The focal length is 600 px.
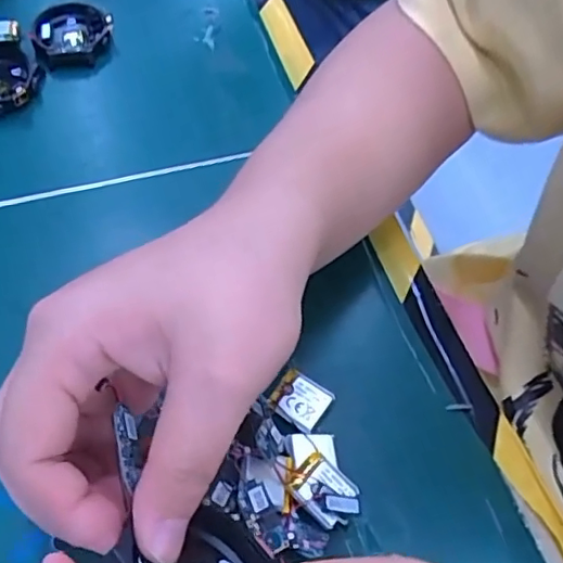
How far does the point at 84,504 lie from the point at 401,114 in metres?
0.197

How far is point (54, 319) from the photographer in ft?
0.525

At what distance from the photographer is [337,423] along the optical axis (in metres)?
0.261

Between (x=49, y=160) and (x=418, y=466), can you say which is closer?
(x=418, y=466)

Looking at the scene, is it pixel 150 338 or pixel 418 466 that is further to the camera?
pixel 418 466

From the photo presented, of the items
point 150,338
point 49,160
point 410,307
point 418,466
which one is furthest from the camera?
point 49,160

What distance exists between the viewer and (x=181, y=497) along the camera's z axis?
158 millimetres

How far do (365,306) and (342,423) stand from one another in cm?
5.5

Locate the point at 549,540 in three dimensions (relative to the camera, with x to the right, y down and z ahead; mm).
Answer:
(101, 102, 252)

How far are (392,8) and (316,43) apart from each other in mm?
340

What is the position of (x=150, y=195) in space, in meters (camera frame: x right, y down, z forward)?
(-0.075, -0.047, 0.330)

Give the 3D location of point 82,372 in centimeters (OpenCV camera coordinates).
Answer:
(-5.5, 2.5, 15.8)

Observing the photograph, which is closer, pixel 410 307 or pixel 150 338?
pixel 150 338

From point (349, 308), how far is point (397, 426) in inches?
2.17

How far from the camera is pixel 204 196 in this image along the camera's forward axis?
0.343m

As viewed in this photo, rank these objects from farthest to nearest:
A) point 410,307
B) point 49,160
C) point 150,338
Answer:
point 49,160
point 410,307
point 150,338

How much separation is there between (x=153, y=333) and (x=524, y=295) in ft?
0.757

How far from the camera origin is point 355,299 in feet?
0.931

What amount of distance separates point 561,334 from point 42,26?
0.334 metres

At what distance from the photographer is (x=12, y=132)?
13.54 inches

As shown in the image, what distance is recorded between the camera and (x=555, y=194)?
298 mm

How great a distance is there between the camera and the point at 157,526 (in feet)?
0.512

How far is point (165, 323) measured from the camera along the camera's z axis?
164 mm
